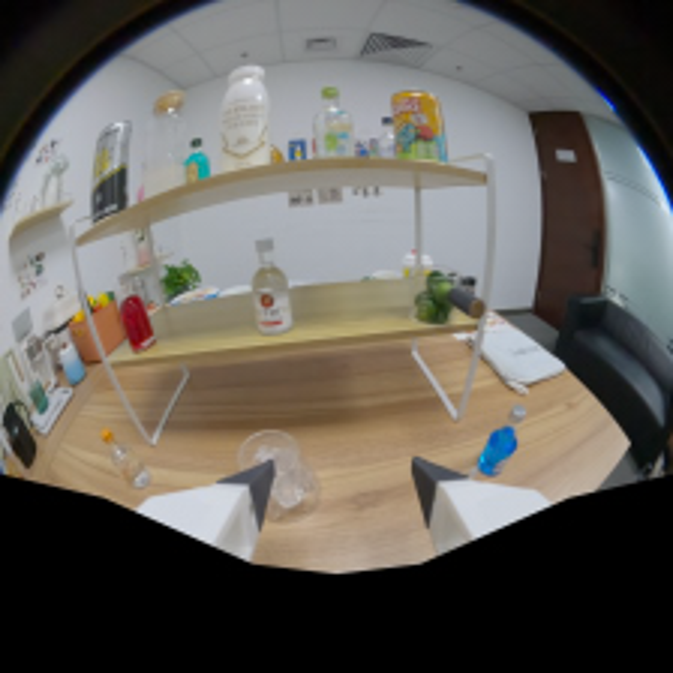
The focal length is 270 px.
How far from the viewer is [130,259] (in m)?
1.097

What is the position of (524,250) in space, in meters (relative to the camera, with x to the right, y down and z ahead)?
(1.988, -0.929, 2.134)

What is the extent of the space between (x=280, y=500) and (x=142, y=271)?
5.248 feet

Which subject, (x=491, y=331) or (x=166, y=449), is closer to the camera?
(x=166, y=449)

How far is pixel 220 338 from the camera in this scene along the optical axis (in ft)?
0.910

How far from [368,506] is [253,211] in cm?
203.8

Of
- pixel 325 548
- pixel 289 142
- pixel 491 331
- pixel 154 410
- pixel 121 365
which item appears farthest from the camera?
pixel 289 142

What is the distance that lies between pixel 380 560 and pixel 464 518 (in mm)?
204

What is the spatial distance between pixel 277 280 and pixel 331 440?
22.1 cm

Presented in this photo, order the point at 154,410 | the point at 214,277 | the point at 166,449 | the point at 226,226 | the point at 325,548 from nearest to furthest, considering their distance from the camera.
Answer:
the point at 325,548 < the point at 166,449 < the point at 154,410 < the point at 226,226 < the point at 214,277

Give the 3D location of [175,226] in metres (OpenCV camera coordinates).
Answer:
(-1.272, -0.883, 1.650)

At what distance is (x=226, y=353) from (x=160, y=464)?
0.226 metres

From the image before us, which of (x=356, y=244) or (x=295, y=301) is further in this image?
(x=356, y=244)

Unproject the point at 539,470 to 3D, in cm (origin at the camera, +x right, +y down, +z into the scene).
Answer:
(27.2, 17.7, 23.4)

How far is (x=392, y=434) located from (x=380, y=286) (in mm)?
223

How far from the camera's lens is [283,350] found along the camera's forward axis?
0.858ft

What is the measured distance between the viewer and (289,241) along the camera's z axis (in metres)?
1.930

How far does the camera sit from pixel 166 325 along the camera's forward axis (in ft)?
1.086

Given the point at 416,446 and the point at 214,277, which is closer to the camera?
the point at 416,446

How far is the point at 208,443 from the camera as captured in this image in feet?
1.095

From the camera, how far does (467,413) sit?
0.359 meters

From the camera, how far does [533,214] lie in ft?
6.408

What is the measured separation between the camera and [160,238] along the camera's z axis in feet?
4.763
